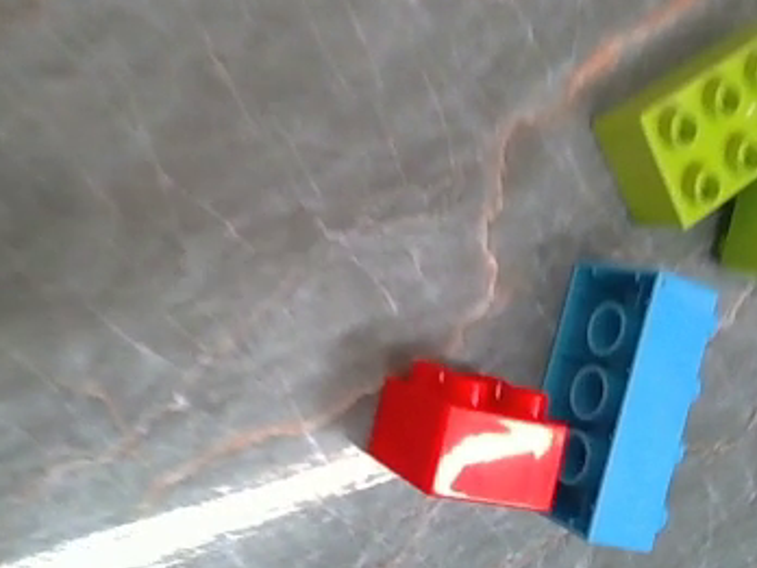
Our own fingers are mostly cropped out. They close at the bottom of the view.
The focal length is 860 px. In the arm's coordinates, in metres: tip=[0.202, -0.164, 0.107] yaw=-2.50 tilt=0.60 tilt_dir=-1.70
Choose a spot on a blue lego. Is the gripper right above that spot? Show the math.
Blue lego: at (629, 399)
Going straight down, the gripper lands at: (178, 390)
Gap right in the picture ~ 0.095 m
Gap up in the picture ~ -0.006 m
Picture right, in the arm's axes = (cos(yaw), sin(yaw)) = (cos(-2.50), sin(-2.50)) = (-0.801, -0.598)
Picture up, in the arm's axes = (-sin(yaw), cos(yaw)) = (0.598, -0.801)
Move = gap right * picture right + gap up * picture up = 0.095 * (-0.801, -0.598) + (-0.006) * (0.598, -0.801) = (-0.080, -0.052) m
Target = tip + move = (0.202, -0.164) + (-0.080, -0.052) = (0.122, -0.216) m
Length of the move = sqrt((-0.080)**2 + (-0.052)**2) = 0.095 m
Lined up (within 0.02 m)? 0.095 >= 0.02, so no
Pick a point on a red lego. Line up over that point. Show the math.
Red lego: at (466, 436)
Going straight down, the gripper lands at: (178, 390)
Gap right in the picture ~ 0.053 m
Gap up in the picture ~ -0.009 m
Picture right, in the arm's axes = (cos(yaw), sin(yaw)) = (cos(-2.50), sin(-2.50)) = (-0.801, -0.598)
Picture up, in the arm's axes = (-sin(yaw), cos(yaw)) = (0.598, -0.801)
Move = gap right * picture right + gap up * picture up = 0.053 * (-0.801, -0.598) + (-0.009) * (0.598, -0.801) = (-0.048, -0.024) m
Target = tip + move = (0.202, -0.164) + (-0.048, -0.024) = (0.154, -0.188) m
Length of the move = sqrt((-0.048)**2 + (-0.024)**2) = 0.054 m
Already lined up (within 0.02 m)? 0.054 >= 0.02, so no
